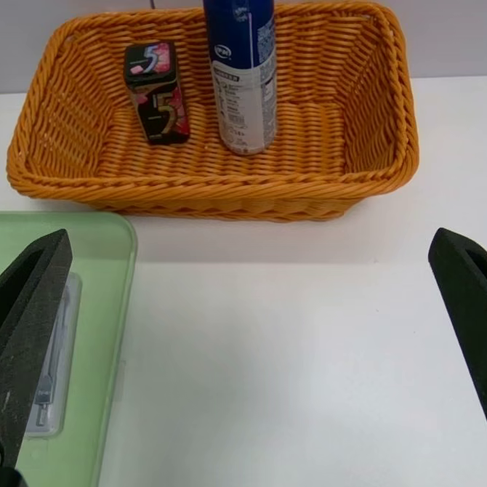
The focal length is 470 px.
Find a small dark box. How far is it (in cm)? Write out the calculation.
Pixel: (155, 92)
Endpoints: (145, 43), (165, 145)
Apparent size = √((165 − 145)² + (145 − 43)²) = 104 px
True size ≈ 8.7 cm
Distance = focal length × true size ÷ apparent size = 470 × 8.7 ÷ 104 = 39.3 cm
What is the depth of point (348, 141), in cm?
40.8
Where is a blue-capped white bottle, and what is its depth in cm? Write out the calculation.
Pixel: (241, 86)
Endpoints: (212, 78), (276, 76)
Apparent size = √((276 − 212)² + (78 − 76)²) = 64 px
True size ≈ 4.7 cm
Distance = focal length × true size ÷ apparent size = 470 × 4.7 ÷ 64 = 34.5 cm
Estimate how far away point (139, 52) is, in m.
0.381
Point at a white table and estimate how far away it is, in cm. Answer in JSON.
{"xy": [321, 348], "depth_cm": 34.3}
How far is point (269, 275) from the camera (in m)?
0.376
